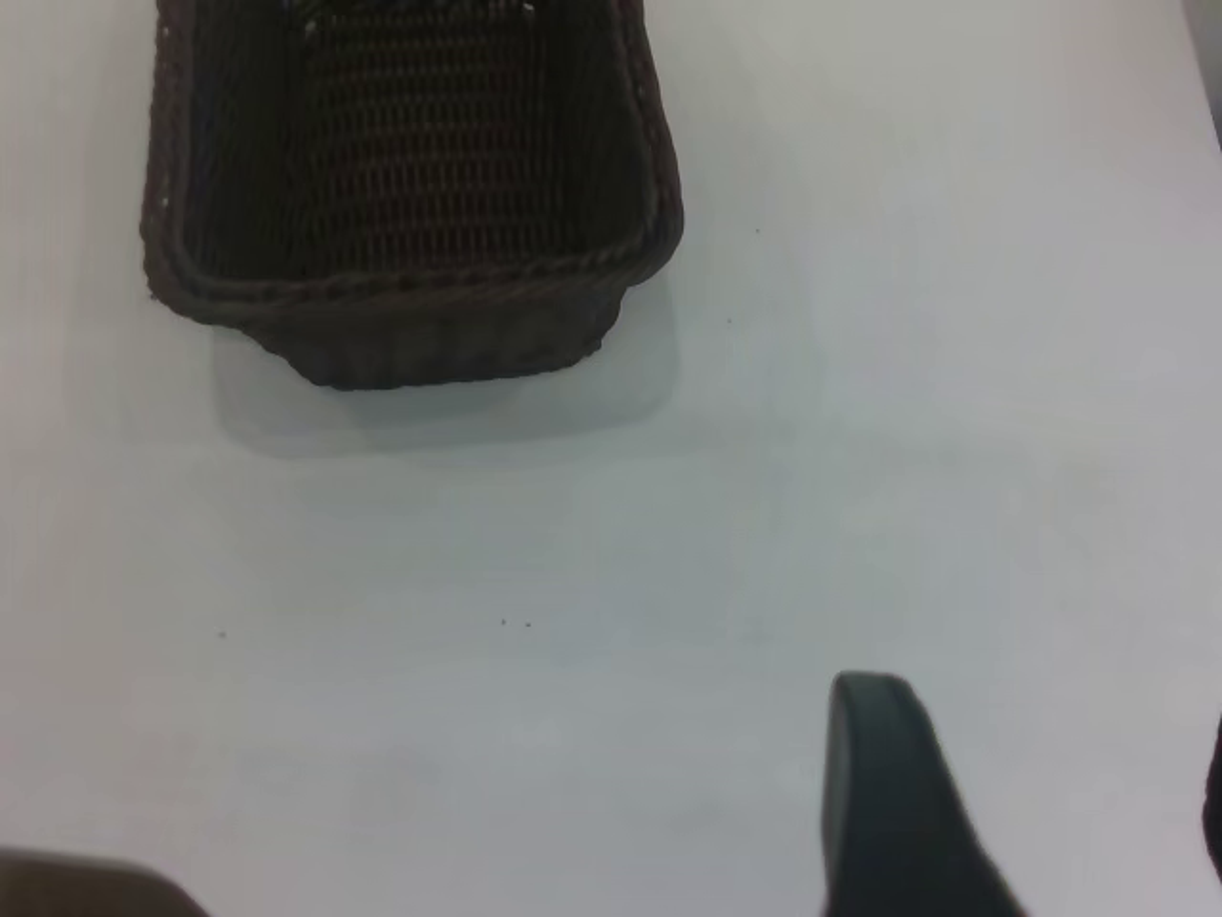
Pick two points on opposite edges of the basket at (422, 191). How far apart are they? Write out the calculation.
Actual size ≈ 19.2 cm
Opposite edges: (146, 194), (680, 194)
Apparent size = 680 - 146 = 534 px
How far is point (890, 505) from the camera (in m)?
0.492
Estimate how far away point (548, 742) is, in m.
0.435
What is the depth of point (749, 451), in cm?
50.3
